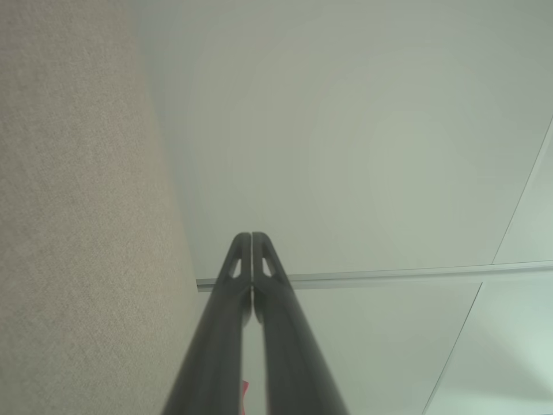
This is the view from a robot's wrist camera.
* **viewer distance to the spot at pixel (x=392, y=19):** 0.591m
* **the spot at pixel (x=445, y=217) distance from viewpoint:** 0.791m
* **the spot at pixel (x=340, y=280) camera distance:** 0.914m
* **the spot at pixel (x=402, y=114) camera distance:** 0.675m
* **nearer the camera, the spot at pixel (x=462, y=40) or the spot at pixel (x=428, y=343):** the spot at pixel (x=462, y=40)
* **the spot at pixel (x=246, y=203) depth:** 0.785m
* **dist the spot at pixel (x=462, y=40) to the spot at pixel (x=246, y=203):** 0.595m
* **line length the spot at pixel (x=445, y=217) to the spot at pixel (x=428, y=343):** 0.519m
